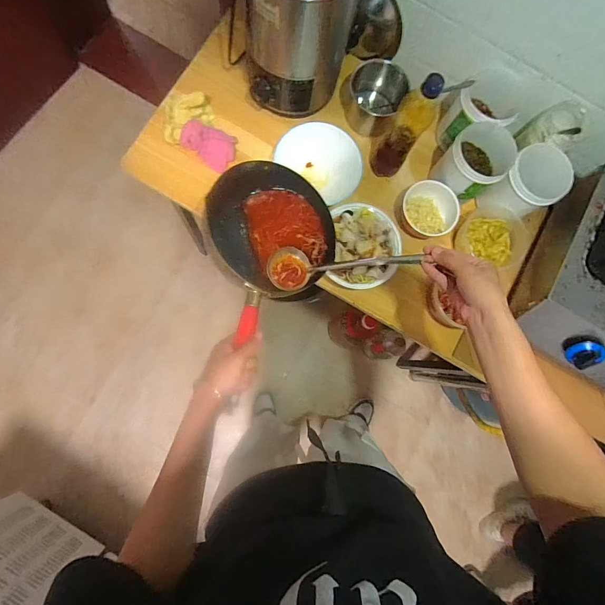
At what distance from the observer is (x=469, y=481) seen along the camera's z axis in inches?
55.03

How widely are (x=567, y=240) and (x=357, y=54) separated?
1.929ft

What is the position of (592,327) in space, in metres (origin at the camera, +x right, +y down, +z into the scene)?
(0.526, 0.047, 0.649)

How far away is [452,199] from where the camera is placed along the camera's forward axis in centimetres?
73.3

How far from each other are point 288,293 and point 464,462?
4.202 ft

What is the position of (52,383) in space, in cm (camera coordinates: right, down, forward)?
(-95.5, 31.3, 127.0)

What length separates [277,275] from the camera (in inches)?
21.97

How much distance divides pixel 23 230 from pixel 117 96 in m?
0.668

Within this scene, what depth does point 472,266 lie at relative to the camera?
1.511ft

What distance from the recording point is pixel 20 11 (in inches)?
53.33

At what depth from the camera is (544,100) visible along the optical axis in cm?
71.3

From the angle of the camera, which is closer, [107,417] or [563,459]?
[563,459]

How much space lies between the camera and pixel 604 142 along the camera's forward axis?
813 mm

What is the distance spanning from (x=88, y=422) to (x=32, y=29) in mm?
1592

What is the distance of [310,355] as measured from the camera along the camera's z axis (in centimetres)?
144.7

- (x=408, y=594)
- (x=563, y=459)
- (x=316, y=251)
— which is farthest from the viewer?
(x=316, y=251)

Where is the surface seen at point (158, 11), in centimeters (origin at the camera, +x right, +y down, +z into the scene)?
(-66.5, -133.0, 162.1)

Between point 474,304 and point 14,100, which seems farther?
point 14,100

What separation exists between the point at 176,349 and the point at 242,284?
1.007 metres

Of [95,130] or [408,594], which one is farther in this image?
[95,130]

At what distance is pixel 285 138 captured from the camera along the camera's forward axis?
2.343ft

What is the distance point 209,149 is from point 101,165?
38.77 inches

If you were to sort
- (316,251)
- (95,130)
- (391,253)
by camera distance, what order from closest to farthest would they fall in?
(316,251) < (391,253) < (95,130)
